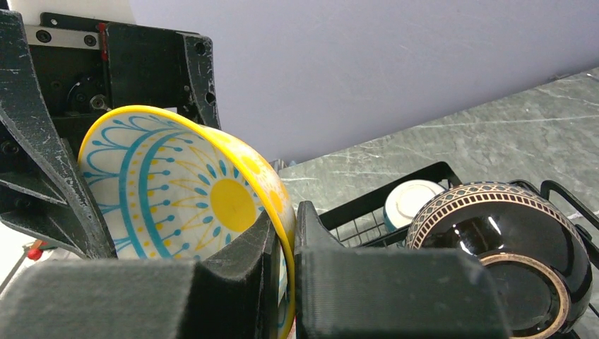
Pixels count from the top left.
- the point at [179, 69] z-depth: 0.198 meters.
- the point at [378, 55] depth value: 0.574 meters.
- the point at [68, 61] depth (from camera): 0.151 meters.
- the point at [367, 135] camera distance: 0.710 meters.
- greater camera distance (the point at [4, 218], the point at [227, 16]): The point at [227, 16].
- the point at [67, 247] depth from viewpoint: 0.147 meters.
